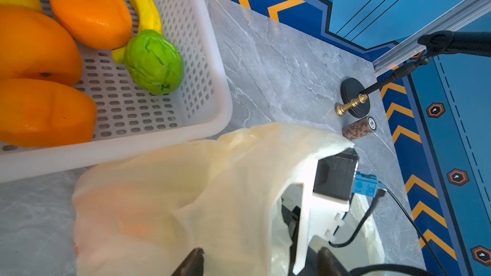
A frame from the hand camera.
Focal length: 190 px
Operator: If the green fruit seen at (x=153, y=59) were pushed to the left in the image, would it end up nearer the photo's centre?
Robot: no
Operator: Nudging the banana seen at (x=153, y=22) sideways with fingers on its right side in the camera's view: toward the gripper or away from the gripper?
Robot: away from the gripper
